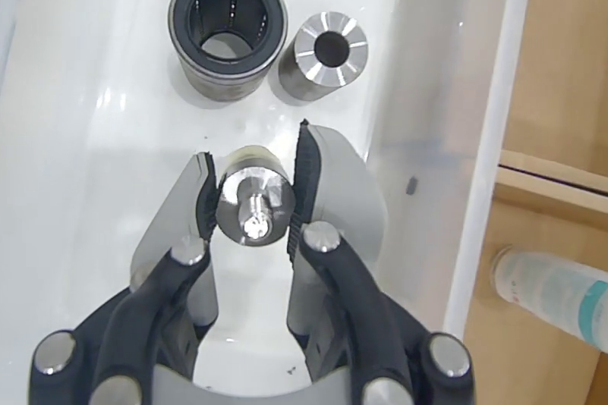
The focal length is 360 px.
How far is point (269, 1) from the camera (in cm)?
15.7
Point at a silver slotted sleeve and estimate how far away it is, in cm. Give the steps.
Location: (325, 54)
Endpoints: (297, 32), (349, 83)
Size in the image = sqrt((349 - 297)**2 + (83 - 32)**2) = 73 px
Real size ~ 3.6 cm
Distance = focal length * real size / size in the image = 360 * 3.6 / 73 = 17.8 cm
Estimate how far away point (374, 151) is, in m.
0.23
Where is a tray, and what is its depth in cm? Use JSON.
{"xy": [509, 19], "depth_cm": 14.2}
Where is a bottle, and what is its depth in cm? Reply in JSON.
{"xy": [593, 307], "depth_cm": 17.2}
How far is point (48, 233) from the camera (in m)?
0.21
